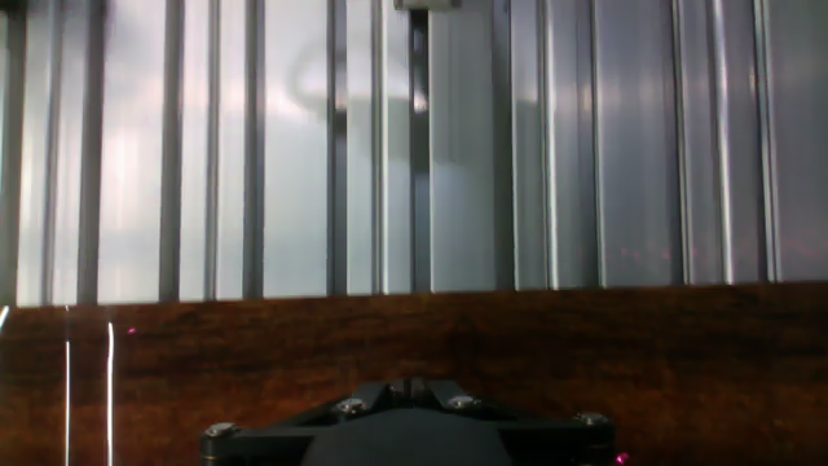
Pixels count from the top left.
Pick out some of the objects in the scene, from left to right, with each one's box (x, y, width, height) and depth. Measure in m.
- silver grooved metal panel: [594, 0, 89, 286]; 0.275 m
- silver grooved metal panel: [759, 0, 69, 281]; 0.274 m

